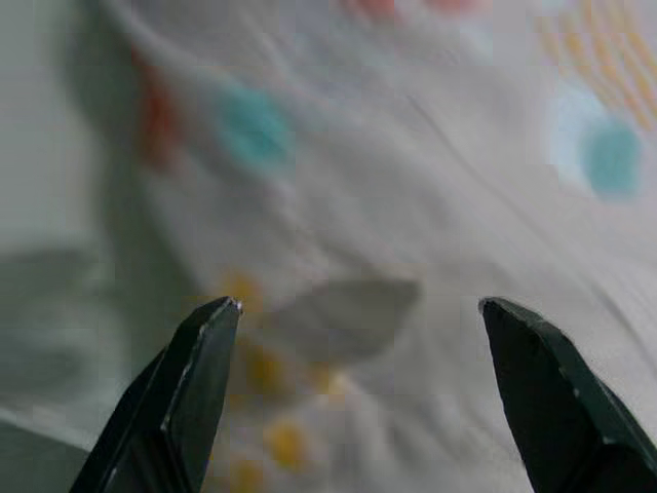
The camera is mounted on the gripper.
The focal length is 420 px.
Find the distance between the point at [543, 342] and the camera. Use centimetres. about 8.4 centimeters
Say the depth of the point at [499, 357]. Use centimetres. about 10.5 centimeters
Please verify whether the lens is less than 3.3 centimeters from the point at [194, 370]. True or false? false
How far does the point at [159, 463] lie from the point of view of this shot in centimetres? about 7.2 centimeters
